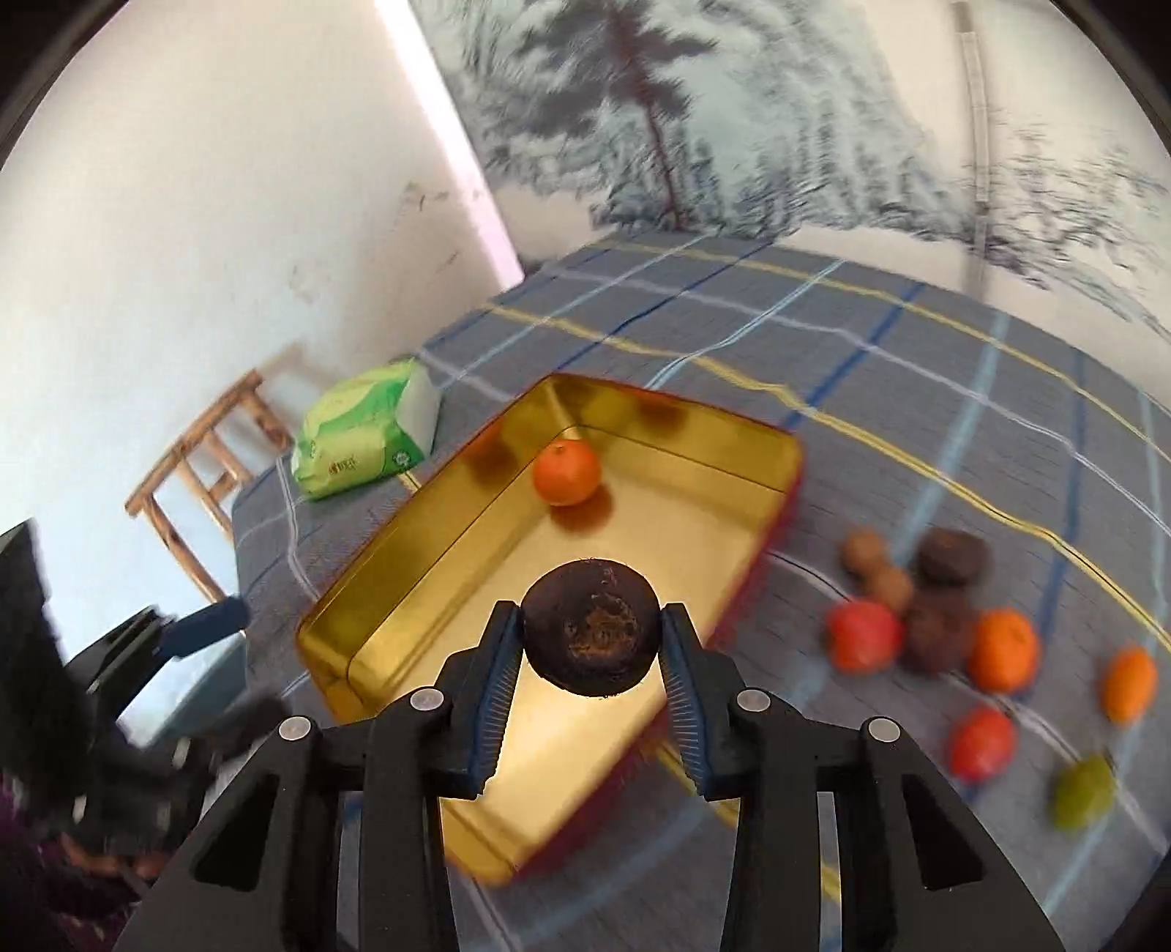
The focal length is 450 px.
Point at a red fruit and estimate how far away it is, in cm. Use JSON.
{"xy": [863, 629], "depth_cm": 15.2}
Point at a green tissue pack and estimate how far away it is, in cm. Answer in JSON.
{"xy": [372, 425], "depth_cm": 32.3}
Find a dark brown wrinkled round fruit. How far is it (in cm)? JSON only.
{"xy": [591, 639], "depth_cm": 10.6}
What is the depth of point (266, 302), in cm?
72.2
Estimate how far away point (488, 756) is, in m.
0.072
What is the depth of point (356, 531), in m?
0.285
